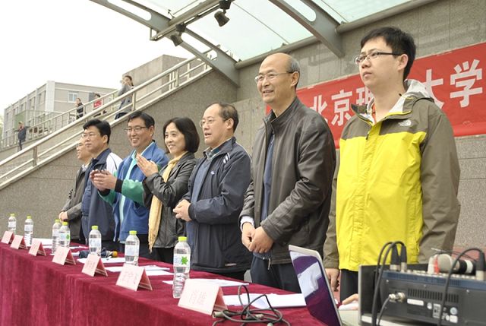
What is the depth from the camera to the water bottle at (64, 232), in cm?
387.0
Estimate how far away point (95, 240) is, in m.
3.168
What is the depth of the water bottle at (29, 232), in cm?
475.8
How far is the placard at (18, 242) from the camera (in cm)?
463.5
